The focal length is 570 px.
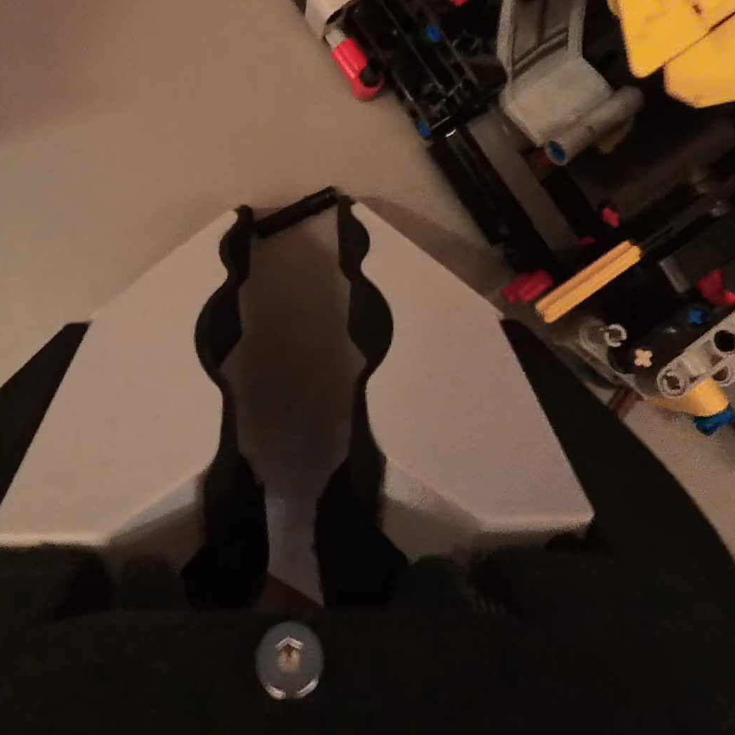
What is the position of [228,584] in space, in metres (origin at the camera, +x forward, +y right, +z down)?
(0.160, -0.038, 0.055)

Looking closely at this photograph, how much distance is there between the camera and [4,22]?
0.131m

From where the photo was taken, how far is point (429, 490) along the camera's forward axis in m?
0.073

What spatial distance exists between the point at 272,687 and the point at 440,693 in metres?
0.014

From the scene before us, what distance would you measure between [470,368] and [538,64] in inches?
3.53

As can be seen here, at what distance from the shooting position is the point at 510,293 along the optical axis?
0.149 meters

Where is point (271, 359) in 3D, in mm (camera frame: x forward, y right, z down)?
(154, -27, -3)

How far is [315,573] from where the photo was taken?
0.534 ft

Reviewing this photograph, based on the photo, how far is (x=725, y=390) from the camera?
16.0 cm

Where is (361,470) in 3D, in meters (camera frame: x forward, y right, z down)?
(0.081, -0.001, 0.013)

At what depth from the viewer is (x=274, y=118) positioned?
0.145m

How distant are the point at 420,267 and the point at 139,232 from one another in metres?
0.082

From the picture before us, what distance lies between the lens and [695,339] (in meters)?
0.137

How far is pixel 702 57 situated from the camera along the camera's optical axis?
8.8cm

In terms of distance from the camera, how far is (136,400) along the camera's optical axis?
7.9cm
